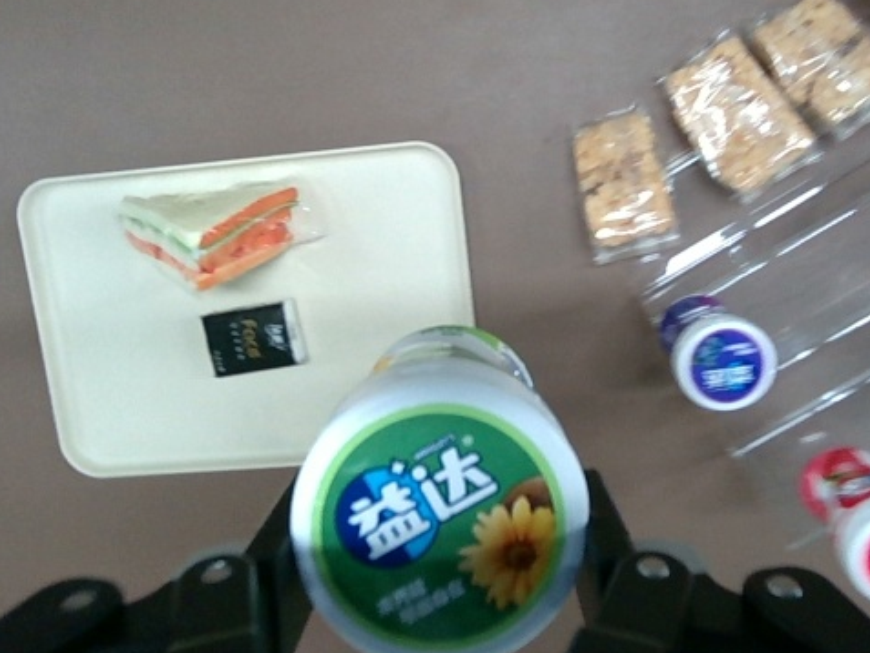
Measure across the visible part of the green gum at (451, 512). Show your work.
Real span ≈ 5.4 cm
Opposite edges: (333, 416), (563, 605)
Span in the image = √((563 - 333)² + (605 - 416)²) = 298 px
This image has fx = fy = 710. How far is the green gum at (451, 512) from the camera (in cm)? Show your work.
Distance from the camera = focal length · real span / span in the image = 710 · 5.4 / 298 = 12.9 cm
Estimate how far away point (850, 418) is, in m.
0.58
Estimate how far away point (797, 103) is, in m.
0.51
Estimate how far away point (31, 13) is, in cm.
57.6
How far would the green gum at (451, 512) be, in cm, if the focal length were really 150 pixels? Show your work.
Distance from the camera = focal length · real span / span in the image = 150 · 5.4 / 298 = 2.7 cm
